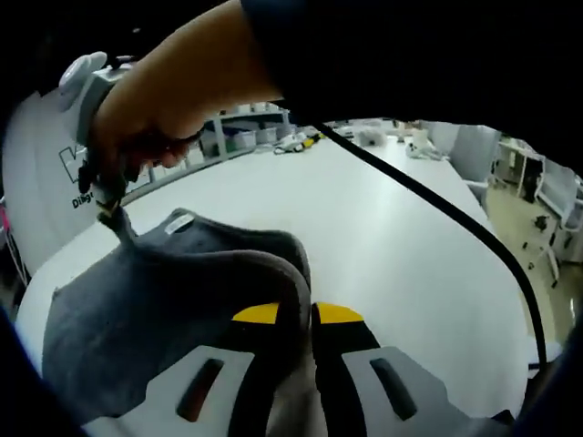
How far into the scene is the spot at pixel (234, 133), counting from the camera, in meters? about 2.953 m
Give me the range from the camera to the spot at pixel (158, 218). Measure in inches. about 14.8 in
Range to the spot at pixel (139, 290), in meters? about 0.149 m
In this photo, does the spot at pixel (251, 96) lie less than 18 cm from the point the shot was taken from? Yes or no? yes
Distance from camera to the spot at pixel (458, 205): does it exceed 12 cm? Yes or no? yes
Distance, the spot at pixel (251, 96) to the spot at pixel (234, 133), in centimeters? about 332.3 cm
